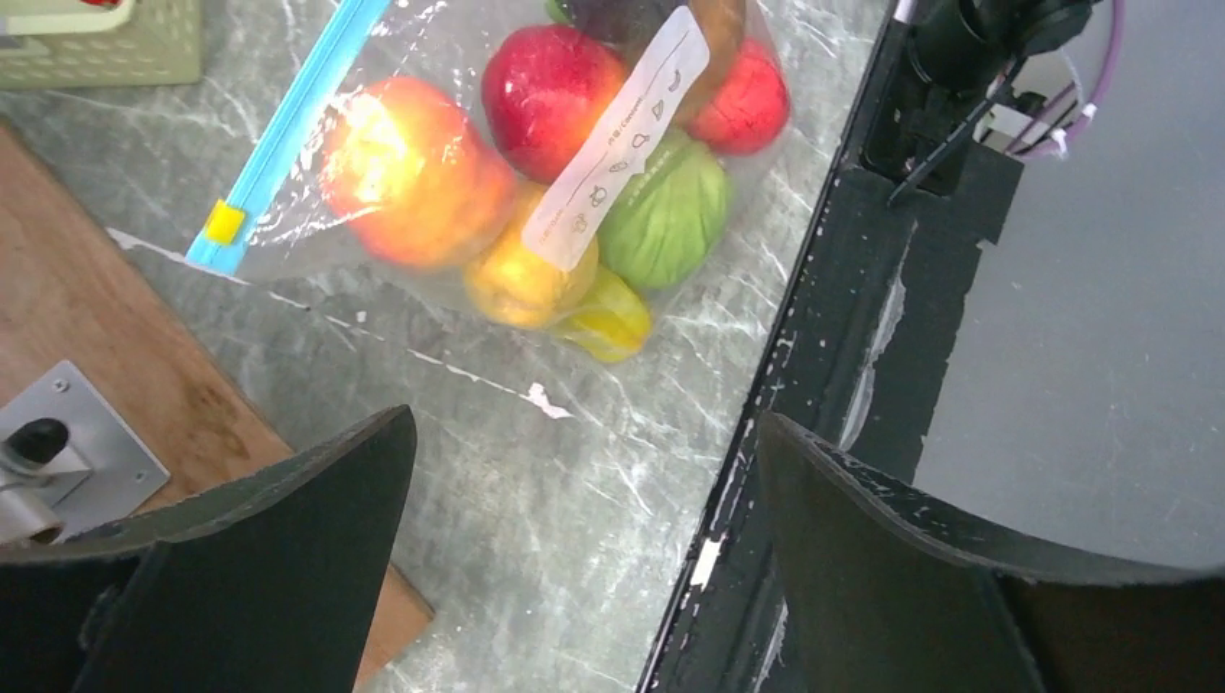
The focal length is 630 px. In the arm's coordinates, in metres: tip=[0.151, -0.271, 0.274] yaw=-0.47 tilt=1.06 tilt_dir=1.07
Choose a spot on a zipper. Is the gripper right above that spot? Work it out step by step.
Zipper: pixel (266, 165)
Going straight down, the gripper lands at: (576, 446)
Gap right in the picture ≈ -0.116 m
Gap up in the picture ≈ 0.095 m
Picture right, in the arm's axes = (cos(yaw), sin(yaw)) = (cos(-0.47), sin(-0.47)) = (0.892, -0.453)
Picture up, in the arm's axes = (-sin(yaw), cos(yaw)) = (0.453, 0.892)
Move = gap right × picture right + gap up × picture up = -0.116 × (0.892, -0.453) + 0.095 × (0.453, 0.892) = (-0.060, 0.137) m
Goal = tip + move = (0.151, -0.271) + (-0.060, 0.137) = (0.091, -0.134) m
Distance to move = √((-0.060)² + 0.137²) = 0.150 m
Lined up (within 0.02 m)? 0.150 ≥ 0.02, so no
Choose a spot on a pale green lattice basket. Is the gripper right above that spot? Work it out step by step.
Pale green lattice basket: pixel (74, 44)
Going straight down, the gripper lands at: (576, 446)
Gap right in the picture ≈ -0.297 m
Gap up in the picture ≈ 0.225 m
Picture right, in the arm's axes = (cos(yaw), sin(yaw)) = (cos(-0.47), sin(-0.47)) = (0.892, -0.453)
Picture up, in the arm's axes = (-sin(yaw), cos(yaw)) = (0.453, 0.892)
Move = gap right × picture right + gap up × picture up = -0.297 × (0.892, -0.453) + 0.225 × (0.453, 0.892) = (-0.163, 0.335) m
Goal = tip + move = (0.151, -0.271) + (-0.163, 0.335) = (-0.012, 0.064) m
Distance to move = √((-0.163)² + 0.335²) = 0.373 m
Lined up (within 0.02 m)? 0.373 ≥ 0.02, so no
